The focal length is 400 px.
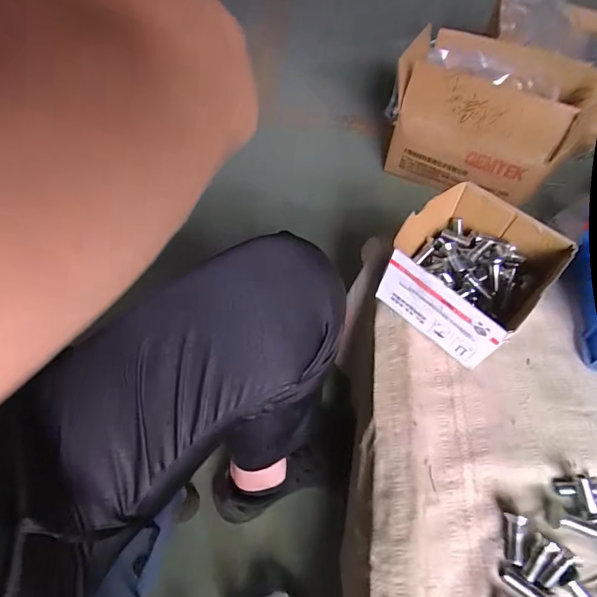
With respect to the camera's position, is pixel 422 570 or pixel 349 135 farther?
pixel 349 135

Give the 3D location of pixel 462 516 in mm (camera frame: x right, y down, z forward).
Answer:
(138, 183, 336)

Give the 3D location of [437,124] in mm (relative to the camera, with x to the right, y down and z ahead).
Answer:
(317, -399, 914)

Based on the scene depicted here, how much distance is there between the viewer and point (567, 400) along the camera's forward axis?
396mm

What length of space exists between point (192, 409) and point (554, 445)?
13.02 inches

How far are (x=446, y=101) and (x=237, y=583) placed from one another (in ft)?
3.214

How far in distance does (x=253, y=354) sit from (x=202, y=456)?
145mm

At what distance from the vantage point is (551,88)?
3.094ft

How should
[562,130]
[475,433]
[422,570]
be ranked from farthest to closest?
[562,130] → [475,433] → [422,570]

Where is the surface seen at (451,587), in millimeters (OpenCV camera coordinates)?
(117, 221, 306)

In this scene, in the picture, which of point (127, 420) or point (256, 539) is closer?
point (127, 420)

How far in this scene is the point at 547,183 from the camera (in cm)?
110.7

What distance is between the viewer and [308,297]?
1.056ft

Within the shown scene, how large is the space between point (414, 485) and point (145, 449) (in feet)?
0.758

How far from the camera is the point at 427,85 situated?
2.928 ft

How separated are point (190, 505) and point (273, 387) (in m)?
0.359

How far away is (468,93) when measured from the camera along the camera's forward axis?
0.861 m

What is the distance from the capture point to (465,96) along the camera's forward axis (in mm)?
865

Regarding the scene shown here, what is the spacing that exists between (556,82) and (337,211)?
1.934ft

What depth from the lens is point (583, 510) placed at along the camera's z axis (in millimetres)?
340

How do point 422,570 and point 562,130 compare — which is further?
point 562,130

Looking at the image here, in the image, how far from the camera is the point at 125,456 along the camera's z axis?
13.29 inches

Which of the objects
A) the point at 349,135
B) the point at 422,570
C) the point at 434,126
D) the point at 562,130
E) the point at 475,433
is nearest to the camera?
the point at 422,570
